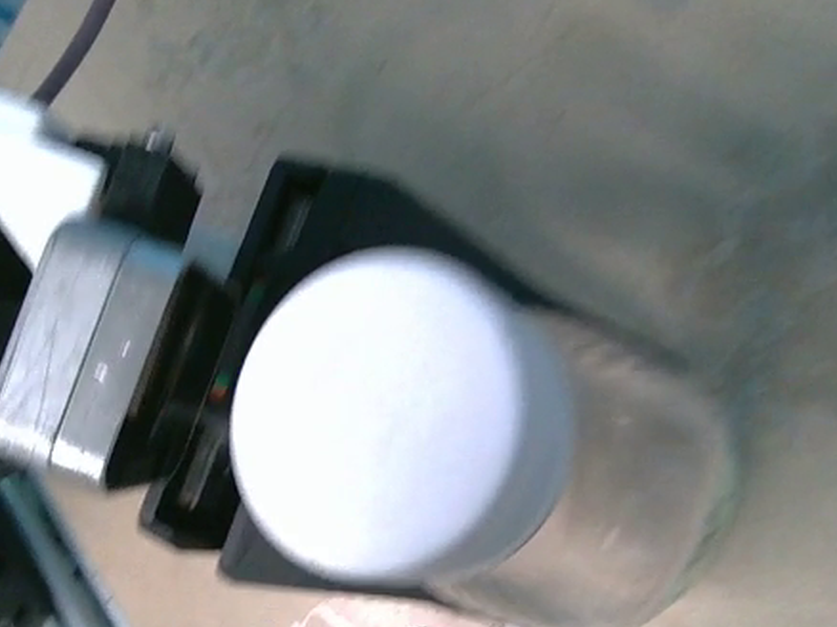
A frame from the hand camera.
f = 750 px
- Estimate the white cap's real width, not how big it looks in the image. Round it.
- 4 cm
